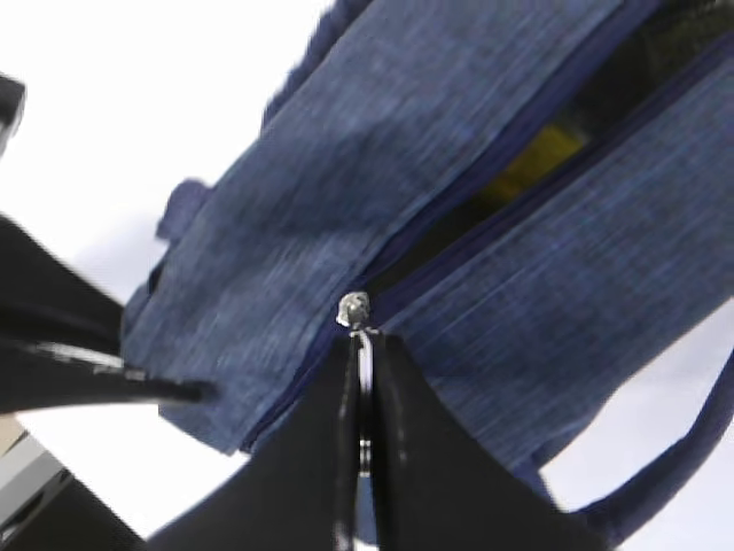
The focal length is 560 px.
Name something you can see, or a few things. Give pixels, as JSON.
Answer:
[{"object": "lemon", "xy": [539, 155]}]

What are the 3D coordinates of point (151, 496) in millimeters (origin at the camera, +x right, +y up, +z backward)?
(-132, -146, -344)

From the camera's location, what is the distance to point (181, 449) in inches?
13.51

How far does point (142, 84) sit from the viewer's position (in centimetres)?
34.4

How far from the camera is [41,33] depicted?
0.35 meters

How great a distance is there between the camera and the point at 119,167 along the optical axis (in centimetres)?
34.5

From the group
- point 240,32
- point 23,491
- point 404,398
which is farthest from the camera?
point 23,491

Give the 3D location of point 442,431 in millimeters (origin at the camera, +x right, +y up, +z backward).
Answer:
(10, -25, -81)

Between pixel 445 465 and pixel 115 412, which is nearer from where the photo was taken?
pixel 445 465

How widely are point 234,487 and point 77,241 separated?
323 millimetres

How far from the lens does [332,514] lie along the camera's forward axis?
0.06 metres

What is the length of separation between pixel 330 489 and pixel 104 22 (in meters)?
0.36

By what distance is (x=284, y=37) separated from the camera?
339 millimetres

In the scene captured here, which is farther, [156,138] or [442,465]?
[156,138]

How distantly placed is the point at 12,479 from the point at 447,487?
986 mm

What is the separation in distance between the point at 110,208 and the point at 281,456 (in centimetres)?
31.2

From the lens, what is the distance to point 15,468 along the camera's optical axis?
0.86 m

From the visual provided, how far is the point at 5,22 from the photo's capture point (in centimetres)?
35.2
